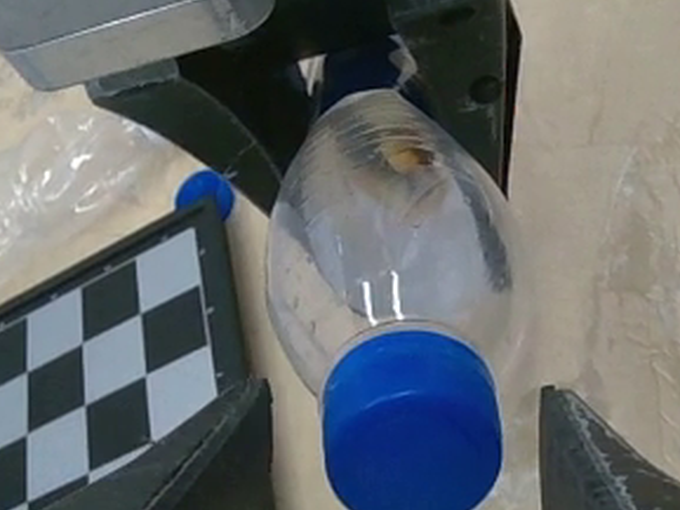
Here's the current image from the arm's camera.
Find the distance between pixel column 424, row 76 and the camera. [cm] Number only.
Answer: 19.9
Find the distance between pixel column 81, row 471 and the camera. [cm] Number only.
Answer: 43.4
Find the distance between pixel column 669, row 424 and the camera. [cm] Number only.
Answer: 32.9
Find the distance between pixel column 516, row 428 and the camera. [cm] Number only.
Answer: 35.9
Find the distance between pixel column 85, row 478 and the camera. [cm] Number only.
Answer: 43.0
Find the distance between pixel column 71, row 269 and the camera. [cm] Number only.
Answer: 50.7
